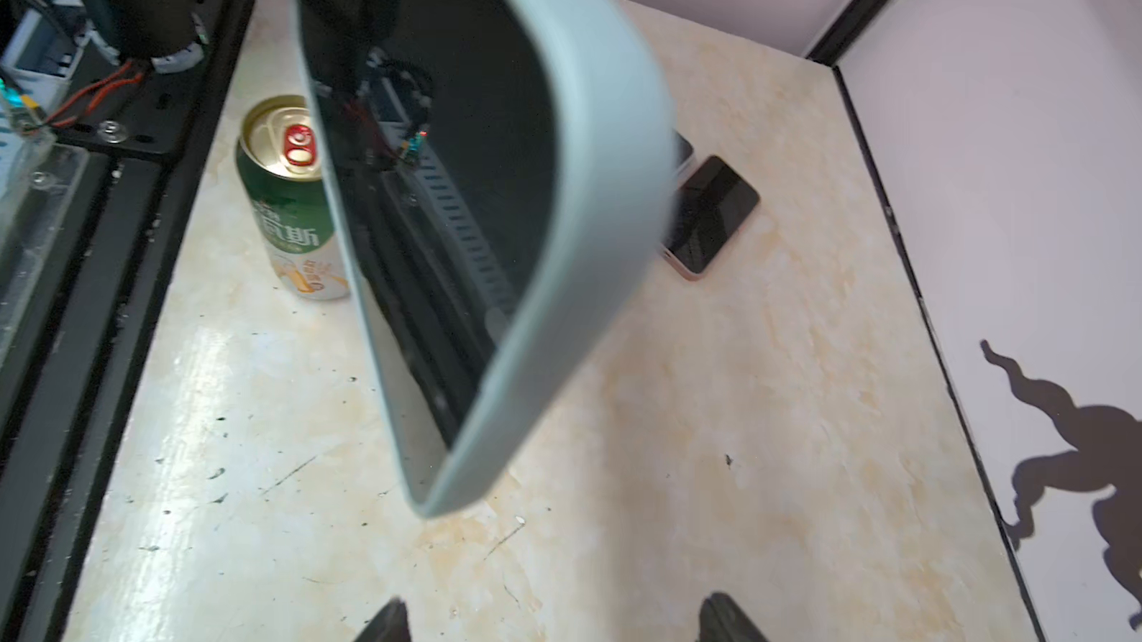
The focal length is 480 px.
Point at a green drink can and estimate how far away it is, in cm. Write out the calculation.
Location: (279, 154)
Edge pixels: (265, 100), (308, 298)
Size in pixels = sqrt((308 - 265)^2 + (298 - 100)^2) = 203 px
Real size: about 11.4 cm
Depth = focal length * real size / size in pixels = 480 * 11.4 / 203 = 27.0 cm
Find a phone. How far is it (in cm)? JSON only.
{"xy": [720, 199], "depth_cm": 49.6}
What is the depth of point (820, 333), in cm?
48.3
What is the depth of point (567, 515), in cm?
33.8
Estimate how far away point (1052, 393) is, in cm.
46.9
